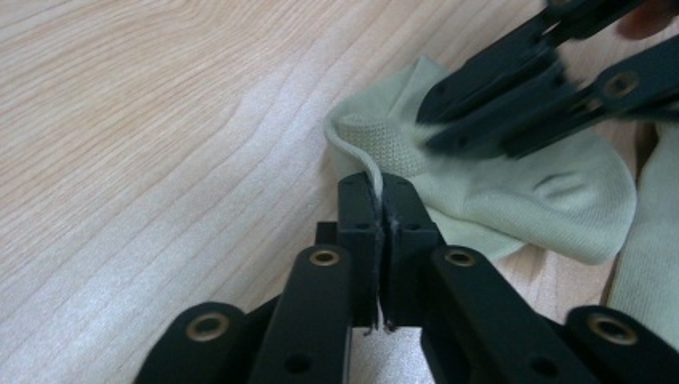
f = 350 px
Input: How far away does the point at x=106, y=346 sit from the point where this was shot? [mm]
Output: I'd say 91 millimeters.
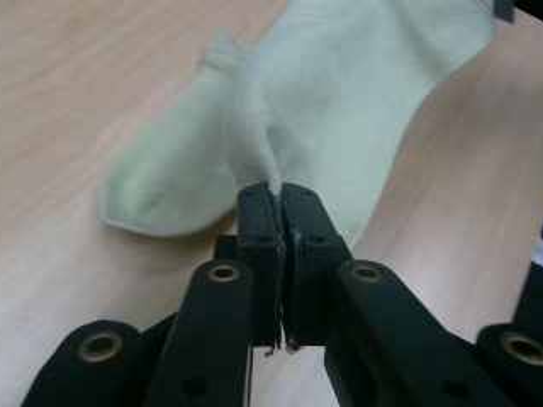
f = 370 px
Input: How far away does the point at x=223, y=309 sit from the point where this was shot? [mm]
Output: I'd say 61 millimeters.
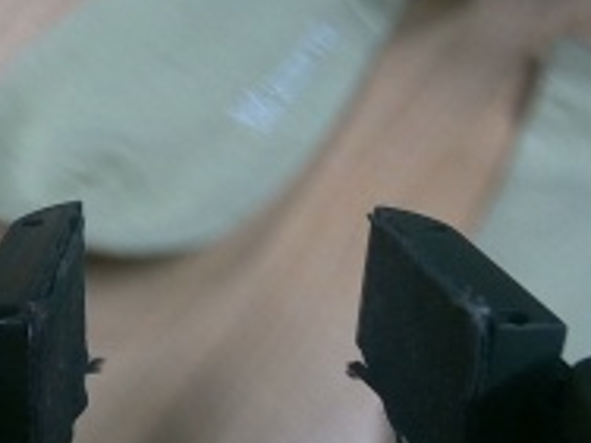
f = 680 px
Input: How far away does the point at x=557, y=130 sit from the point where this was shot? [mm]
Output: I'd say 207 millimeters.
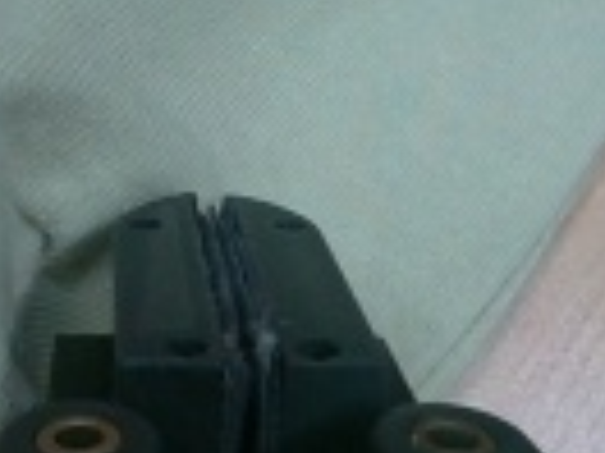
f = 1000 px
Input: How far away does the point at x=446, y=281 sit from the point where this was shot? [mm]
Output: I'd say 109 millimeters.
